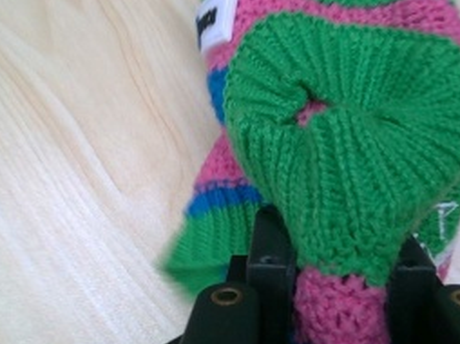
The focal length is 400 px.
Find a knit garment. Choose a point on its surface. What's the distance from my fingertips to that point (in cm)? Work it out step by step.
Where the fingertips would meet: pixel (314, 227), depth ≈ 11.2 cm
Knit garment: pixel (346, 80), depth ≈ 9.3 cm
Forward = object depth − fingertip depth = 9.3 − 11.2 = -1.9 cm
Right of the fingertips ≈ 0.6 cm
Down from the fingertips ≈ -3.6 cm
Total distance = √(forward² + right² + down²) = √((-1.9)² + 0.6² + (-3.6)²) = 4.1 cm
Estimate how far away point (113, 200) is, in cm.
15.2
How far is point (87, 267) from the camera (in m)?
0.147
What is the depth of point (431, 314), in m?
0.071
